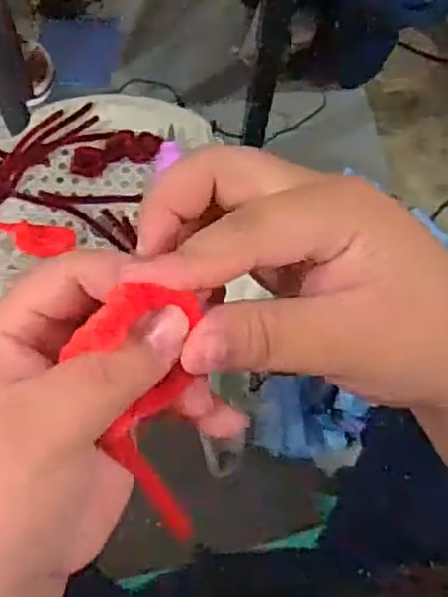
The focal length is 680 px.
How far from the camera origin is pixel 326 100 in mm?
1104

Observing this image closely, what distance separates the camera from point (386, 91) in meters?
1.272

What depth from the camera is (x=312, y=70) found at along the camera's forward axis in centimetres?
108.9

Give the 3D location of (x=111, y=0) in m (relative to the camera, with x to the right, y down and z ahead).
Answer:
(-0.204, -0.548, 1.170)

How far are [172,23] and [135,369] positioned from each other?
1.121 metres

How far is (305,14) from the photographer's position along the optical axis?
1050 mm

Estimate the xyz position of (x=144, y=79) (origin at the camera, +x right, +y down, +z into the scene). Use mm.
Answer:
(-142, -398, 1189)

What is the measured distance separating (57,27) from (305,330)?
3.664ft

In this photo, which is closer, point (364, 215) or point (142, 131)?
point (364, 215)

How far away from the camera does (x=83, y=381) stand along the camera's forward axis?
0.649ft

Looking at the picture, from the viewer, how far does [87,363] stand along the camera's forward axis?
0.646 ft

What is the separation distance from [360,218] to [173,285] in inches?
2.49

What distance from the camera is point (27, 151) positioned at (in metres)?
0.639

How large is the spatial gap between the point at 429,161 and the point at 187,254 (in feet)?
3.798

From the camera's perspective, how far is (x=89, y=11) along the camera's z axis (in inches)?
45.91

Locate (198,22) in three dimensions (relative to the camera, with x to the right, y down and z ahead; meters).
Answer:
(-0.044, -0.507, 1.193)

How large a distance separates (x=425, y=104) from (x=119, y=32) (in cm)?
57.3

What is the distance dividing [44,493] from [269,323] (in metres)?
0.084

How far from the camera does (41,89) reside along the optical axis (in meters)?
1.100
